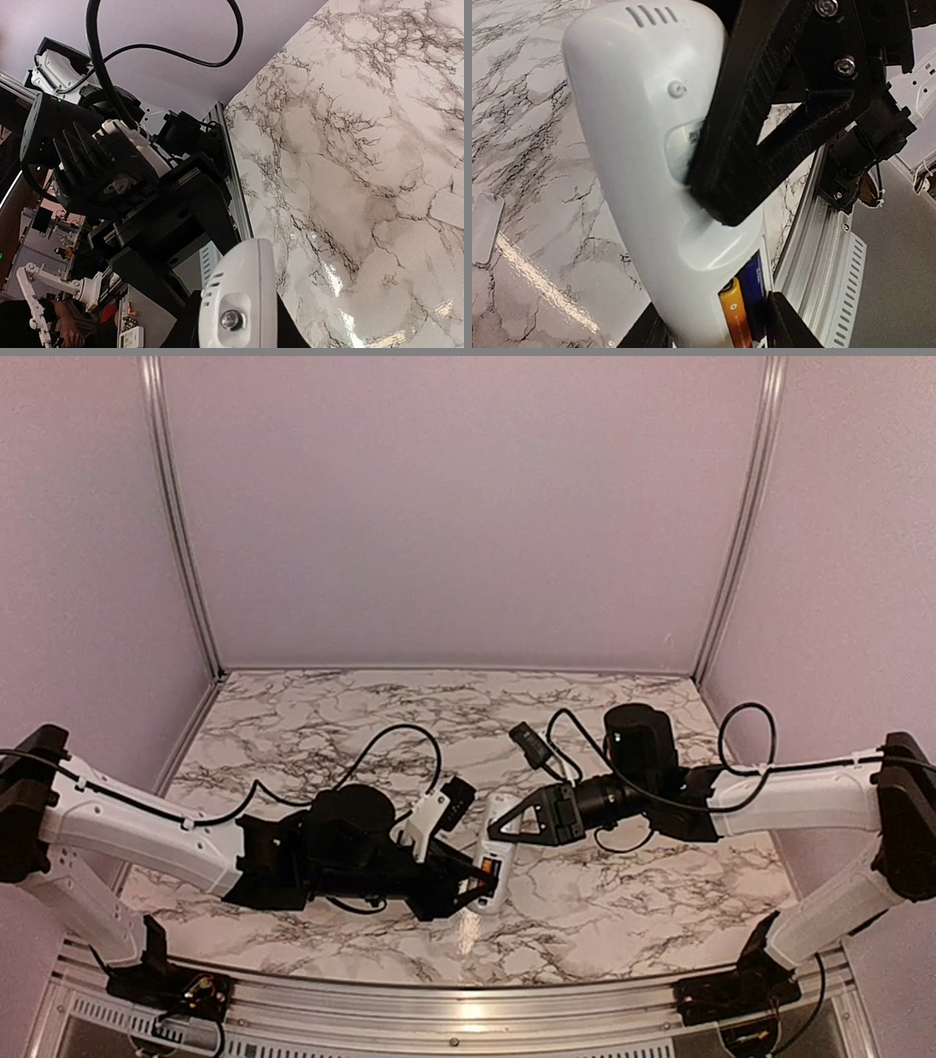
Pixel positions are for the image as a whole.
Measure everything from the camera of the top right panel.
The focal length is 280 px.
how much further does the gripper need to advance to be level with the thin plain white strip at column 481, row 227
I'd say 7 cm.

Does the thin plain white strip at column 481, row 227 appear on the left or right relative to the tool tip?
I'd say left.

